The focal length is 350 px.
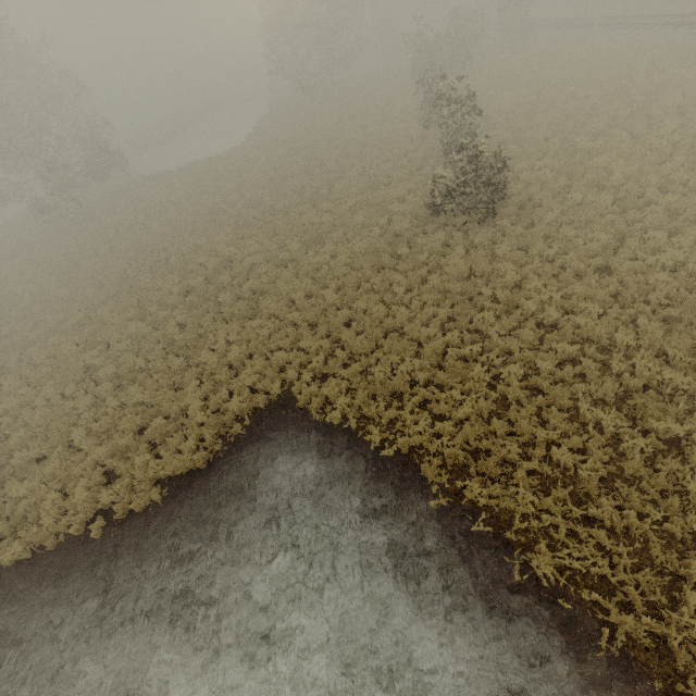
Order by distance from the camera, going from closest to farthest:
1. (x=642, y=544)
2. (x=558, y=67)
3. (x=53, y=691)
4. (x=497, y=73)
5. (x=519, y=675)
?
(x=519, y=675)
(x=642, y=544)
(x=53, y=691)
(x=558, y=67)
(x=497, y=73)

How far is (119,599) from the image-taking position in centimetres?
850

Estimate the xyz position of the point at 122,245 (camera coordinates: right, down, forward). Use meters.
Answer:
(-15.98, -7.28, 24.64)

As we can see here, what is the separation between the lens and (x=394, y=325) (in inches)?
463

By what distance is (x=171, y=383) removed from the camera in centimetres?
1284

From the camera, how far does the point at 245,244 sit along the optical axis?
64.8 ft

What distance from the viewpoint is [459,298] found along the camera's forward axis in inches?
467

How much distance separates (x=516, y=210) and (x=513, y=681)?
14.6 m

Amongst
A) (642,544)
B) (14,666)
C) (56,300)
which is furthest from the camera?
(56,300)

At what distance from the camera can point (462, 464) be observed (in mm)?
8273

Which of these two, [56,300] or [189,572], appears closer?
[189,572]

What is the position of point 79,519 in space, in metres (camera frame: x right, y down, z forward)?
(-7.73, 4.94, 10.03)

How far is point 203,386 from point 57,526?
18.3 ft

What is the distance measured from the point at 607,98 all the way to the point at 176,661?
29.4 metres

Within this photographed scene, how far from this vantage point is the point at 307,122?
34.3 metres

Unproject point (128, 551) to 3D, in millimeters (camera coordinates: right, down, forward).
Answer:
(-5820, 5415, 9242)

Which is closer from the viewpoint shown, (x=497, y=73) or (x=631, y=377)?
(x=631, y=377)

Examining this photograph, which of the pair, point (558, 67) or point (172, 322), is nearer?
point (172, 322)

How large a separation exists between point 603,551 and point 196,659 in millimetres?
8422

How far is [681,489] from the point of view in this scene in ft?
21.6
